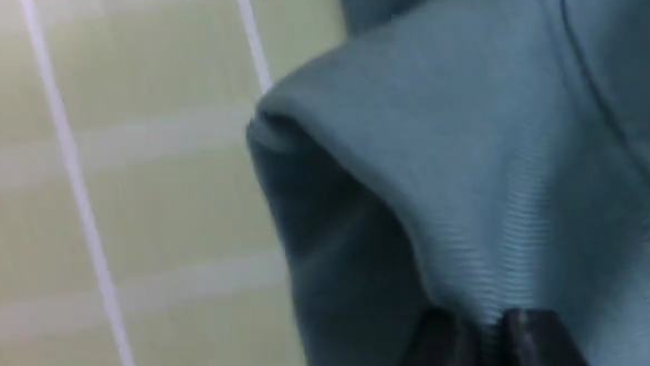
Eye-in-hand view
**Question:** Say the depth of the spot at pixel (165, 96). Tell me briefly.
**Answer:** 23.7 centimetres from the camera.

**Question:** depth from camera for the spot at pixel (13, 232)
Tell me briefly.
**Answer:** It's 24.4 centimetres away.

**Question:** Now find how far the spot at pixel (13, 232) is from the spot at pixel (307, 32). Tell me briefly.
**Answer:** Estimated: 8.2 centimetres.

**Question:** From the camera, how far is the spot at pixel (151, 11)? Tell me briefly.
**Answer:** That's 23.3 centimetres.

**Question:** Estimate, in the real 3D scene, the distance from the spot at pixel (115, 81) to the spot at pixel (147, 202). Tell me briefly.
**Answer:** Straight line: 2.9 centimetres.

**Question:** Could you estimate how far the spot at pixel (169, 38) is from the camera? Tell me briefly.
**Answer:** I'd estimate 23.4 centimetres.

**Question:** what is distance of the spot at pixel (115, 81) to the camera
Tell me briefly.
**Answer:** About 23.7 centimetres from the camera.

